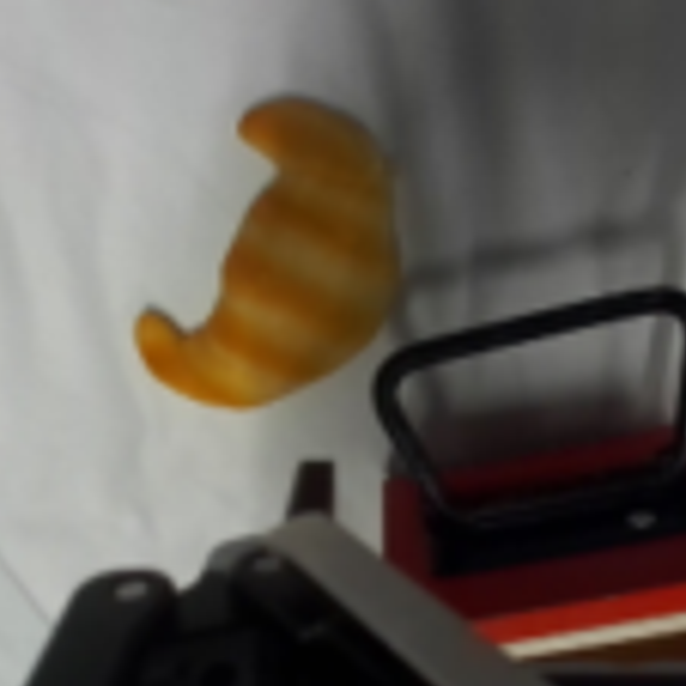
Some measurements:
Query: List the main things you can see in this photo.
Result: croissant-shaped item, red object with black handle, gripper, pale cloth
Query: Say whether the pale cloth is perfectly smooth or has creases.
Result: it has creases
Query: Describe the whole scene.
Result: A golden-brown croissant-shaped item lies on a pale, wrinkled cloth. To the lower right is a dark red object with a black loop-shaped handle, and part of a black and grey gripper shows at the bottom edge.
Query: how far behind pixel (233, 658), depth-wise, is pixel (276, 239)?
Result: 0.125 m
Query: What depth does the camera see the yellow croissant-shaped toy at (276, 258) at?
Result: 0.227 m
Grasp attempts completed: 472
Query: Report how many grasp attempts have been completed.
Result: 472 grasp attempts
